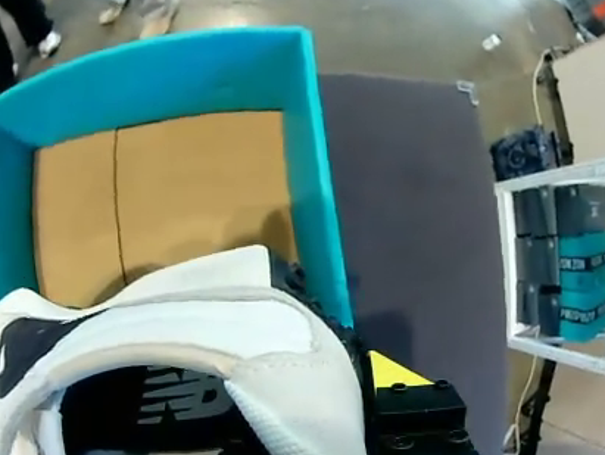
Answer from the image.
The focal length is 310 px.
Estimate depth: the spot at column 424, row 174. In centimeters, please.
40
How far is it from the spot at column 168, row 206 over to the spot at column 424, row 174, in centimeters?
33
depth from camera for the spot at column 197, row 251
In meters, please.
0.33
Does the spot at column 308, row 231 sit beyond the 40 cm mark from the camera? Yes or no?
no
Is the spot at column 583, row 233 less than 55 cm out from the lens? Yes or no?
no
